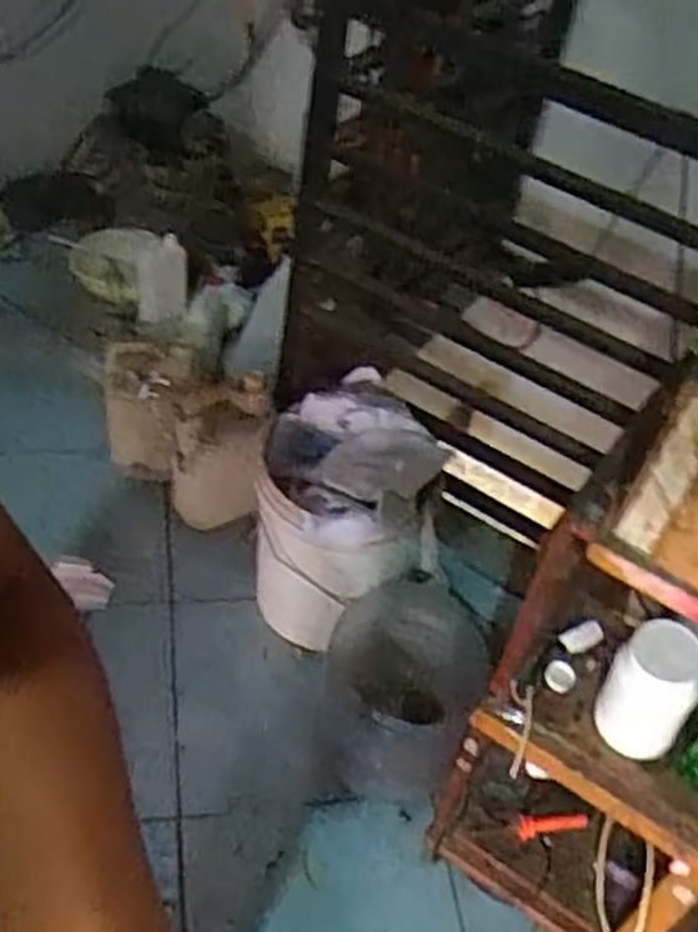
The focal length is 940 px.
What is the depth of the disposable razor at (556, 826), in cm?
145.4
